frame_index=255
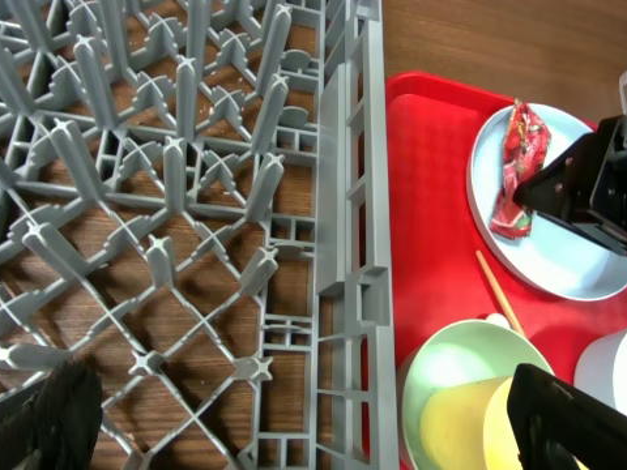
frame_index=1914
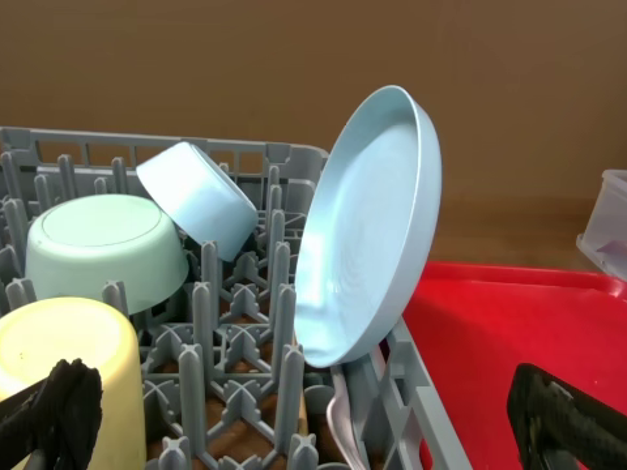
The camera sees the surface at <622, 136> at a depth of 675 mm.
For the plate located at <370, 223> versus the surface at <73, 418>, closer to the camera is the surface at <73, 418>.
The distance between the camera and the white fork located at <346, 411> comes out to 268 mm.
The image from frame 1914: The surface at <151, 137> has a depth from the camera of 462 mm.
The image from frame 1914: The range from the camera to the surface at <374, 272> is 276 mm.
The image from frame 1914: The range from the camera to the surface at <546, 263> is 515 mm.
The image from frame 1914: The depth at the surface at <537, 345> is 375 mm.
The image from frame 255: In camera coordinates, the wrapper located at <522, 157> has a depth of 361 mm.
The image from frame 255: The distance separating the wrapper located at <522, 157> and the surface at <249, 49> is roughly 243 mm.
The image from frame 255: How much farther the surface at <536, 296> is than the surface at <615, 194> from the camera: 91 mm.
